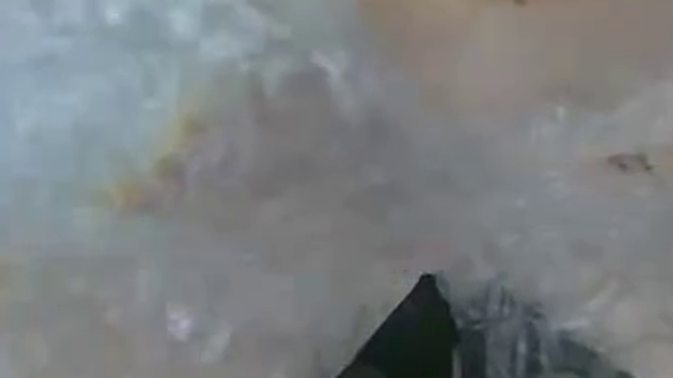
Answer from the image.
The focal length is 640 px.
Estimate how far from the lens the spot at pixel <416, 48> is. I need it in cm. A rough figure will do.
19 cm
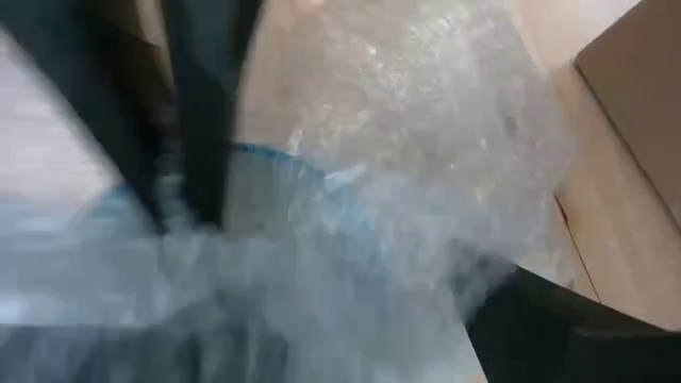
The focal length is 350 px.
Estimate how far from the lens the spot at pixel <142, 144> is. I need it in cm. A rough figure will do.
9 cm
